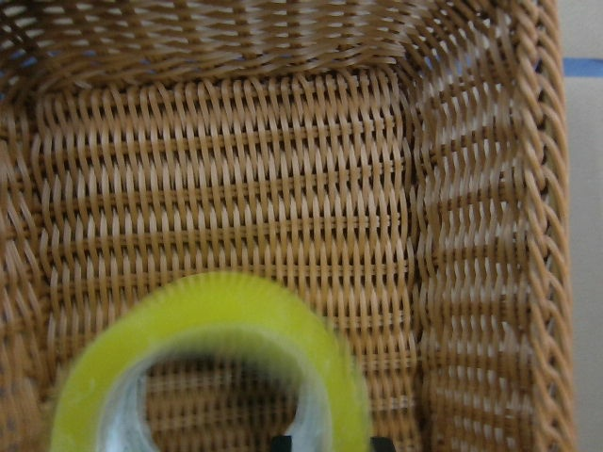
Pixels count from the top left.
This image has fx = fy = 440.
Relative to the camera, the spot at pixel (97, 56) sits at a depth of 7 inches.
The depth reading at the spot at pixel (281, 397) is 8 inches.
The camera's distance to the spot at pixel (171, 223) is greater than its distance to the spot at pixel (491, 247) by 1 inch.
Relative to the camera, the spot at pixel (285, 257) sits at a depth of 8 inches.
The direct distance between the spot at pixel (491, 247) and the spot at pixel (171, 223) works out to 5 inches.
